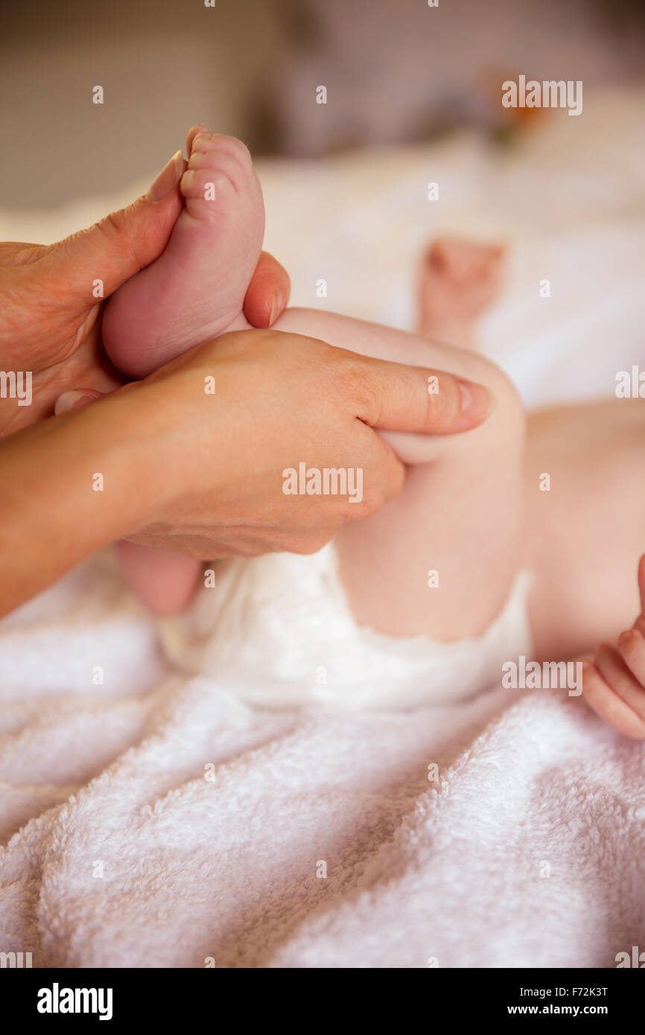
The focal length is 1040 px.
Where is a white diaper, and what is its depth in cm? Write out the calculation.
Pixel: (324, 642)
Endpoints: (159, 623), (529, 654)
Size in pixels = sqrt((529 - 159)^2 + (654 - 623)^2) = 371 px
Physical size: about 16.0 cm
Distance from the camera = focal length * physical size / size in pixels = 1040 * 16.0 / 371 = 44.9 cm
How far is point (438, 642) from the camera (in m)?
0.452
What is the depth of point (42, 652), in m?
0.480
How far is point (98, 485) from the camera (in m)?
0.298
